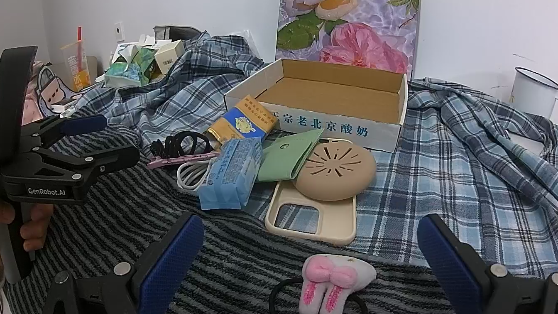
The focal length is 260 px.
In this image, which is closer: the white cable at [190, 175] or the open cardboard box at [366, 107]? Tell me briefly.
The white cable sits closer.

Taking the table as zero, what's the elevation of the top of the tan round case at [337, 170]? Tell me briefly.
Its top is 2.0 cm up.

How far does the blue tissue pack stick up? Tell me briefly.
It stands 3.2 cm high.

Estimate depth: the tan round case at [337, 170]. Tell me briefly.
22.9 cm.

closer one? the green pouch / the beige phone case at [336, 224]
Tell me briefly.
The beige phone case is the nearer one.

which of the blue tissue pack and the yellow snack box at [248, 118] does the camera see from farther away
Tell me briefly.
My answer is the yellow snack box.

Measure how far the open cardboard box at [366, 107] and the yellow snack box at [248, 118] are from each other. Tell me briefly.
Close to 18.7 cm.

